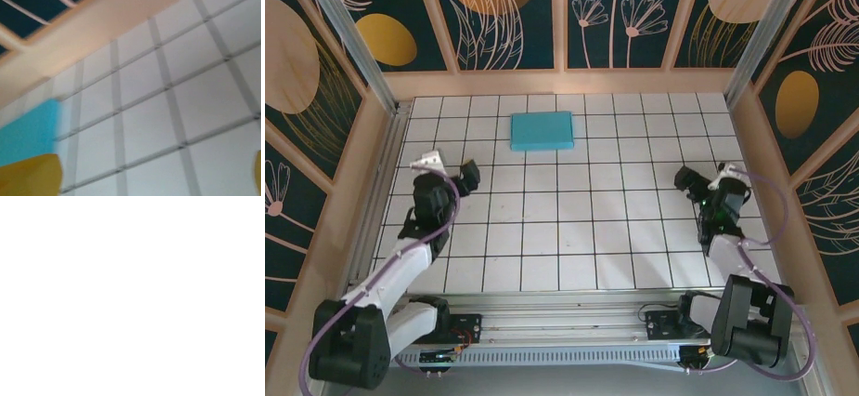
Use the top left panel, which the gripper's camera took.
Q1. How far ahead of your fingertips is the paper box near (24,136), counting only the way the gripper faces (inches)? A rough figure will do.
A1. 11in

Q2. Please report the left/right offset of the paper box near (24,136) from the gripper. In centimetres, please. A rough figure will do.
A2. Left 26cm

